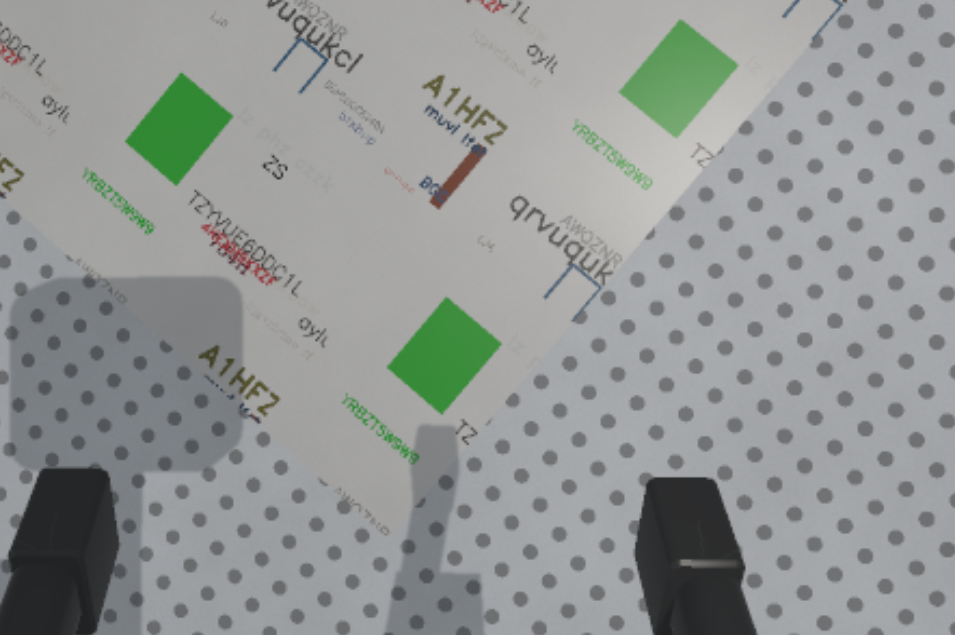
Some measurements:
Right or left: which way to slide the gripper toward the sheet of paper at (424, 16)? For the sheet of paper at (424, 16), it's right.
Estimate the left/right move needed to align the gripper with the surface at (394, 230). Best guess: 0.1 inches right.
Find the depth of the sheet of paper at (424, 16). I'd estimate 12.6 inches.
